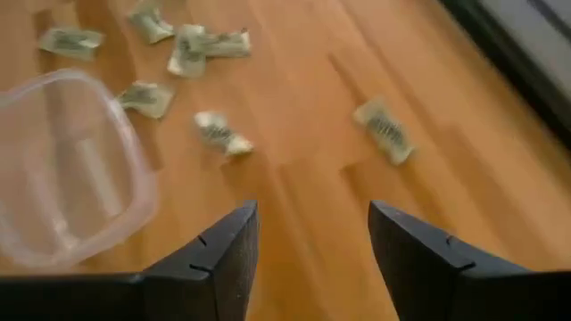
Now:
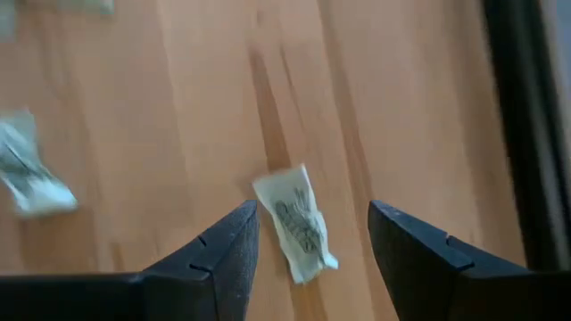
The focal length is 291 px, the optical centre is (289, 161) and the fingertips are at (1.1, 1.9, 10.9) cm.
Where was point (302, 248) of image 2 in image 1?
[393, 142]
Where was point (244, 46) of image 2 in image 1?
[323, 53]
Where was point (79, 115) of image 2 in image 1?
[246, 101]
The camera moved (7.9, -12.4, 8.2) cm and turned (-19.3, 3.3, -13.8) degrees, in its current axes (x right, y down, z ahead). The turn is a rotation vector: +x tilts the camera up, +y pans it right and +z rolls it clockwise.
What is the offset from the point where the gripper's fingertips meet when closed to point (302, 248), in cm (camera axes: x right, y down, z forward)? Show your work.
Same point in image 1: (393, 142)
Lens distortion: small
Without the rotation = (393, 142) rotated by (19.3, -3.3, 13.8) degrees = (395, 66)
Parallax in y = 66 - 248 = -182 px
Pixels from centre = 66 - 161 = -95 px
Depth = (focal length · move down - pixels from centre · move ahead) / parallax = (291 · (-12.4) - (-95) · 8.2) / (-182) = (-3608.4 - (-779)) / (-182) = -2829.4 / (-182) = 15.5 cm
Right of the camera = (x - centre x) · depth / focal length = (302 - 289) · 15.5 / 291 = 0.7 cm
Down from the camera = (y - centre y) · depth / focal length = (248 - 161) · 15.5 / 291 = 4.6 cm
From the fingertips = (right, down, depth) - fingertips = (0.7, 4.6, 15.5) - (1.1, 1.9, 10.9) = (-0.4, 2.7, 4.6) cm
If I closed now, would that point be between the fingertips? no
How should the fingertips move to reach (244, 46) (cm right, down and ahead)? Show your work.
Same point in image 1: (323, 53)
Lens distortion: small
Without the rotation = (323, 53) rotated by (19.3, -3.3, 13.8) degrees = (354, -65)
Parallax in y = -65 - 46 = -111 px
Pixels from centre = -65 - 161 = -226 px
Depth = (focal length · move down - pixels from centre · move ahead) / parallax = (291 · (-12.4) - (-226) · 8.2) / (-111) = (-3608.4 - (-1853.2)) / (-111) = -1755.2 / (-111) = 15.8 cm
Right of the camera = (x - centre x) · depth / focal length = (244 - 289) · 15.8 / 291 = -2.4 cm
Down from the camera = (y - centre y) · depth / focal length = (46 - 161) · 15.8 / 291 = -6.2 cm
From the fingertips = (right, down, depth) - fingertips = (-2.4, -6.2, 15.8) - (1.1, 1.9, 10.9) = (-3.5, -8.1, 4.9) cm
If I closed now, would that point be between the fingertips? no
